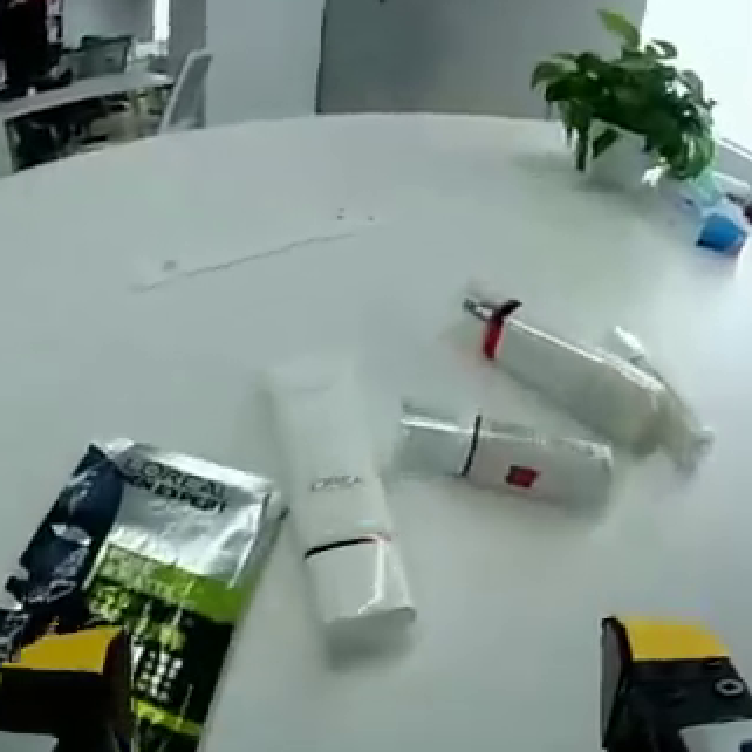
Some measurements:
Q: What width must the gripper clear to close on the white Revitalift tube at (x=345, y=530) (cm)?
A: About 4.0cm
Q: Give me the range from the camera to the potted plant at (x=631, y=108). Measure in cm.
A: About 65.5cm
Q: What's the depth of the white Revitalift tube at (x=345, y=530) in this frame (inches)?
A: About 8.0in
